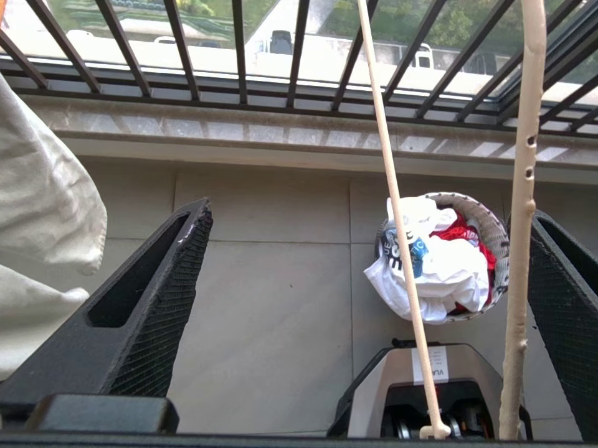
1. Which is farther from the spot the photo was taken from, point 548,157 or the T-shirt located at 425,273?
Looks like point 548,157.
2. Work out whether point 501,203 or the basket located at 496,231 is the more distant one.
That would be point 501,203.
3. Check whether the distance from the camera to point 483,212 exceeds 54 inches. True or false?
False.
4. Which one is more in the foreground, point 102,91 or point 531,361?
The closer one is point 102,91.
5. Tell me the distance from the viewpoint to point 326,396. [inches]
I'd estimate 49.6 inches.
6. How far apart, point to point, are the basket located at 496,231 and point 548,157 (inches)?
It comes to 13.9 inches.
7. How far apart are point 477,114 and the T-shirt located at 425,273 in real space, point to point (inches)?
Best guess: 21.2 inches.
